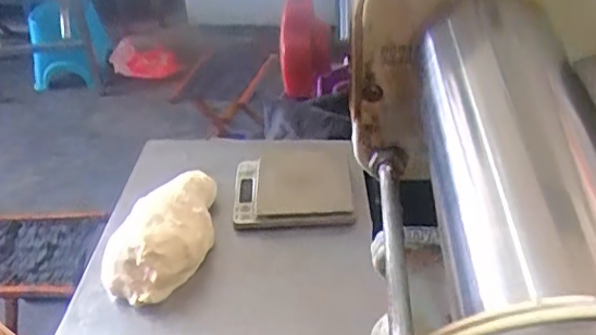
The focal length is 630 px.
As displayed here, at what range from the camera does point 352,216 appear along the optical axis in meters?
0.626

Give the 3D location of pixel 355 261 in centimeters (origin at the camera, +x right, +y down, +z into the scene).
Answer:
(5.8, 9.5, 63.6)

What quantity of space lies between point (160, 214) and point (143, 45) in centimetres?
201.8

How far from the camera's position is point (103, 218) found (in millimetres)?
1383

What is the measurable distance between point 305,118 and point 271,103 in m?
0.059

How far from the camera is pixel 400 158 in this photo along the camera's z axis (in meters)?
0.313

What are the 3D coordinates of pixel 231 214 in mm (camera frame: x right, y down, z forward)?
(-69, 49, 643)

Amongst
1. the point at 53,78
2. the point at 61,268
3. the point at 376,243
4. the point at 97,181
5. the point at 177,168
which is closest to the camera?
the point at 376,243

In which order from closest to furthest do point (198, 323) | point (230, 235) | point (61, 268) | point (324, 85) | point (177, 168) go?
point (198, 323), point (230, 235), point (177, 168), point (324, 85), point (61, 268)

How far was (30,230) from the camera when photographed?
1406 millimetres

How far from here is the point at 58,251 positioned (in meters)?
1.352

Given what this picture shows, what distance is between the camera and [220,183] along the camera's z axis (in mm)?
687

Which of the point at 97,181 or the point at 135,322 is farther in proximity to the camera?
the point at 97,181

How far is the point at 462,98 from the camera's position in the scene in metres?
0.232

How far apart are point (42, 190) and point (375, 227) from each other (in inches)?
67.00

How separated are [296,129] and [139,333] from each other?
0.355 meters

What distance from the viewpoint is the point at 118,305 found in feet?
1.882

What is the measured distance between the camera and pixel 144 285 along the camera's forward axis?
21.84 inches

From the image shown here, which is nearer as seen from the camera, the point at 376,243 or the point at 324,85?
the point at 376,243

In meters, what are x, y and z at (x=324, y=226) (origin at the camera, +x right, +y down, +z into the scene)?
(0.027, 0.060, 0.637)

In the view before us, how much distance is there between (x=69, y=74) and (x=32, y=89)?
0.606ft

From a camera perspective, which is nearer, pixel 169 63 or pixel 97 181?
pixel 97 181

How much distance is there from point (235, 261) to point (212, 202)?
0.068 meters
